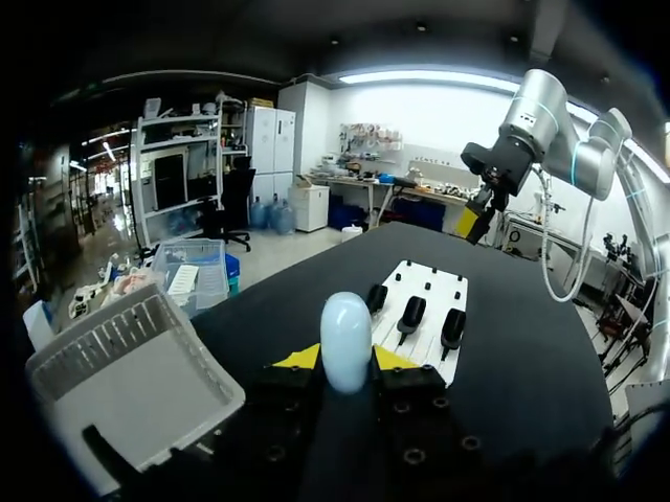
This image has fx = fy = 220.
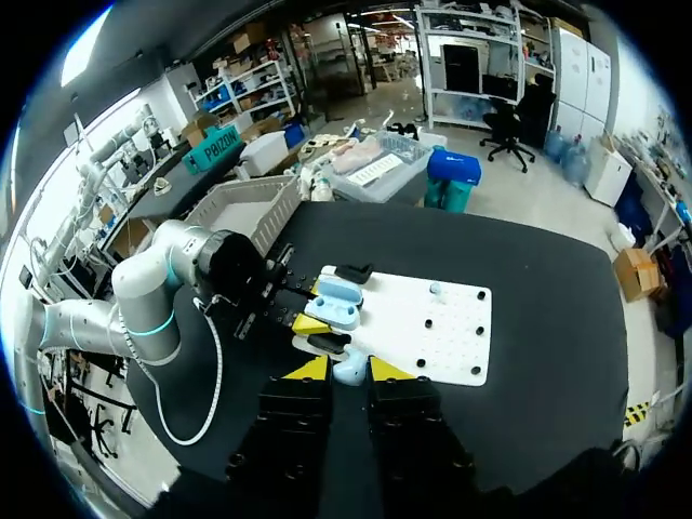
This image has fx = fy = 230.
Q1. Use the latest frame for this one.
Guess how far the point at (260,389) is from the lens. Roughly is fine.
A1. Depth: 0.3m.

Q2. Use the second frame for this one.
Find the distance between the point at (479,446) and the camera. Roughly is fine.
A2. Its depth is about 0.2m.

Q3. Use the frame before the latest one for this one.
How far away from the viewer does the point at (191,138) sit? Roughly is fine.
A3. The camera is 1.9m from the point at (191,138).

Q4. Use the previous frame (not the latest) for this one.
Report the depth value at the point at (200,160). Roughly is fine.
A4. The point at (200,160) sits about 2.4m away.

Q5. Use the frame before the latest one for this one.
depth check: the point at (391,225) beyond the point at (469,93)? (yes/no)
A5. no

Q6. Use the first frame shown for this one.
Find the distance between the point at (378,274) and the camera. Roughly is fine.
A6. Estimated at 0.5m.

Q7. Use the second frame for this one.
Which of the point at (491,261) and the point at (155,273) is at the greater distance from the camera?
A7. The more distant is the point at (491,261).

